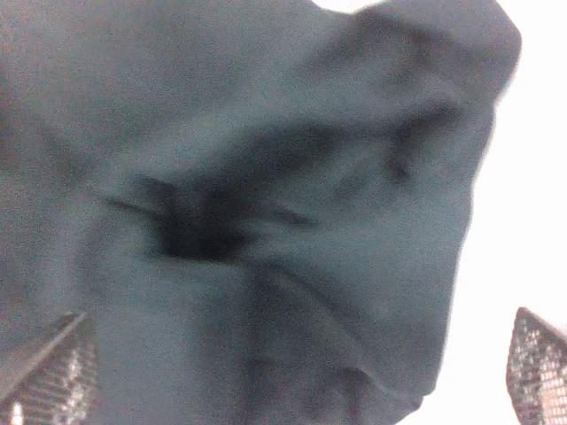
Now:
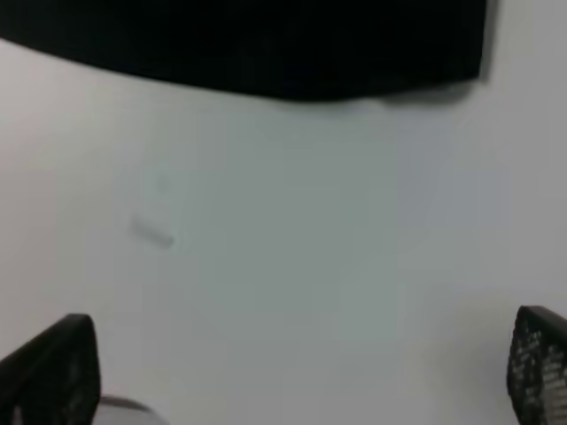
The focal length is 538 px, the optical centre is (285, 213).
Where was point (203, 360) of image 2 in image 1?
out of view
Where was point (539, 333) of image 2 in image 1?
on the gripper
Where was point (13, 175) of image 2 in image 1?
out of view
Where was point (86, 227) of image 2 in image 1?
out of view
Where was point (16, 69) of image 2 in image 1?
out of view
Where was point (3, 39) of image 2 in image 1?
out of view
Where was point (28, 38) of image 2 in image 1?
out of view
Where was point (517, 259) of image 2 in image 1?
out of view
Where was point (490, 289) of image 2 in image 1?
out of view
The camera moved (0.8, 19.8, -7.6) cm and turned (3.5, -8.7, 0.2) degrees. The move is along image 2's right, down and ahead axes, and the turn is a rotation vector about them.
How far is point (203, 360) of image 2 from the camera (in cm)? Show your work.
Match in image 1: out of view, so can't triangulate
Estimated depth ≈ 37.2 cm
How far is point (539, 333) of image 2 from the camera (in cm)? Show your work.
Match in image 1: it moves with the camera, so can't triangulate
Estimated depth ≈ 10.3 cm
